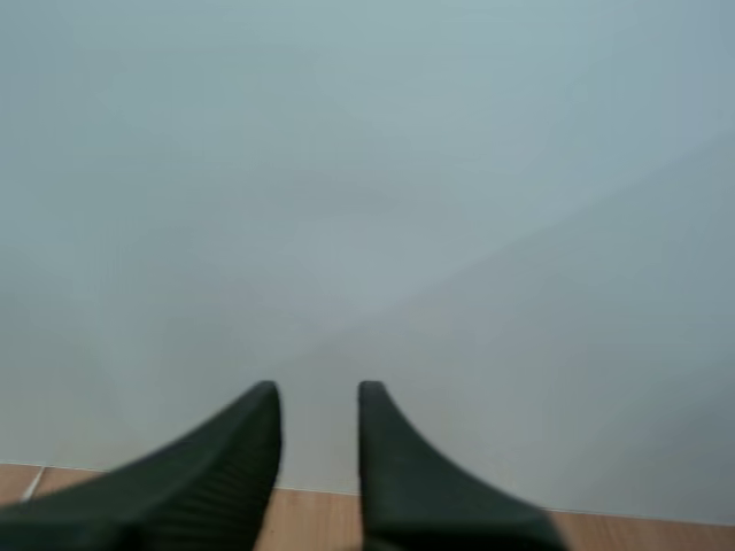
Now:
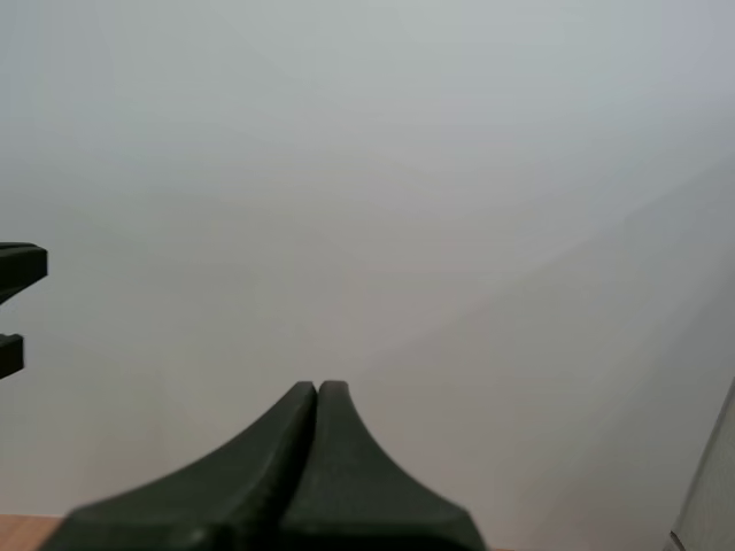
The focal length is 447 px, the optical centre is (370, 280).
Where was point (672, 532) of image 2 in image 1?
out of view
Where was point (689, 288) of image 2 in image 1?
out of view
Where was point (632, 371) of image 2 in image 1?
out of view
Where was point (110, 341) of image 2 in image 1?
[1, 294]
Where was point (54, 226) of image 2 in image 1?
out of view
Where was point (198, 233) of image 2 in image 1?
[61, 133]
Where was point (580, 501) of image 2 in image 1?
[648, 472]
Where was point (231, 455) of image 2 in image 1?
on the gripper
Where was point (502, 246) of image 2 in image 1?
[587, 135]
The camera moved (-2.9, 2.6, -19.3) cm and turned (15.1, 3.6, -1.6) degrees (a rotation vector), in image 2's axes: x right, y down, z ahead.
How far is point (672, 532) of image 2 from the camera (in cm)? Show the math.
Same point in image 1: out of view, so can't triangulate
Depth: about 62.7 cm
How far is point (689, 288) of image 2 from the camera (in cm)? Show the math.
Same point in image 1: out of view, so can't triangulate
Depth: about 48.3 cm
